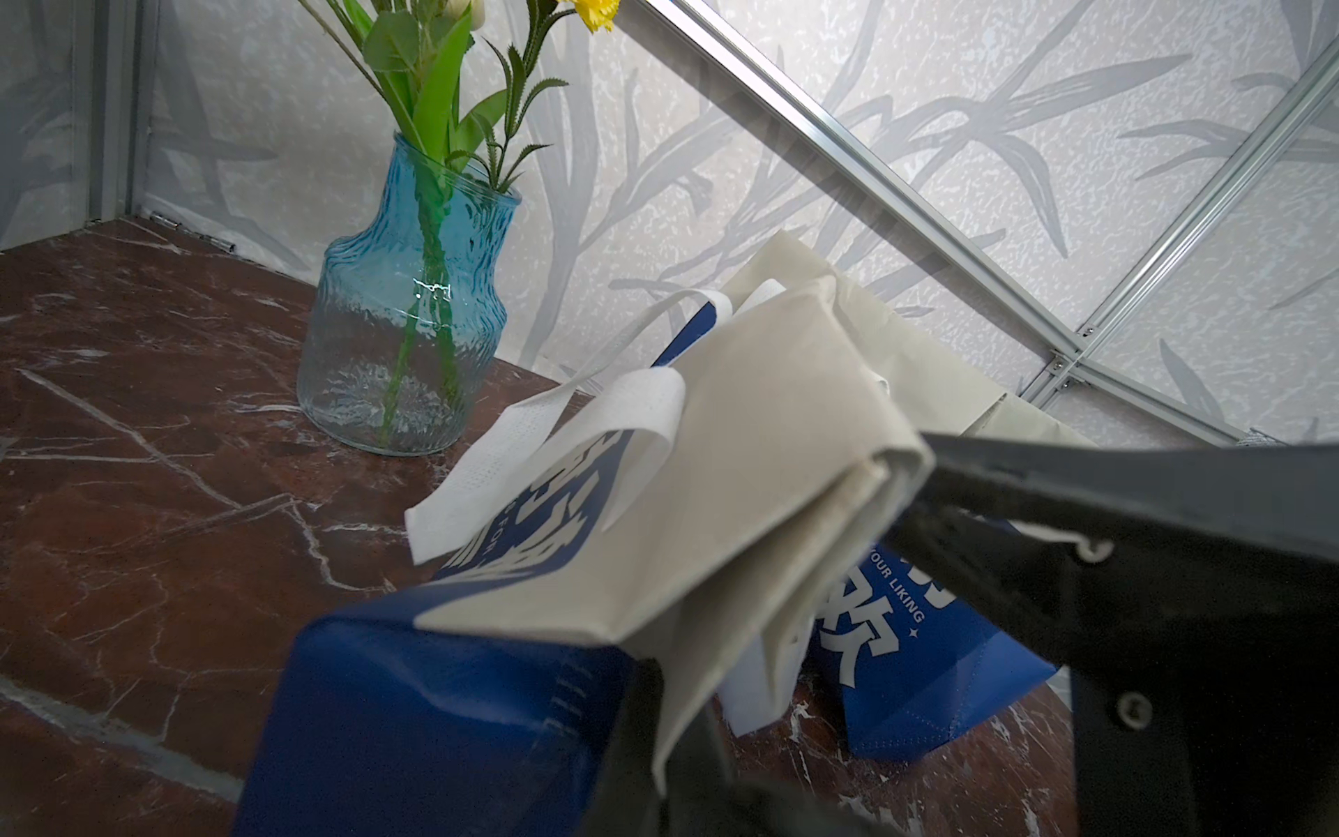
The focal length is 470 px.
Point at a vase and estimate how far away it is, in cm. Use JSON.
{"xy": [406, 323], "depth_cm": 31.4}
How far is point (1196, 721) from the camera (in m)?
0.079
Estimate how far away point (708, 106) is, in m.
0.521
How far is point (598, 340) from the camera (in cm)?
62.2
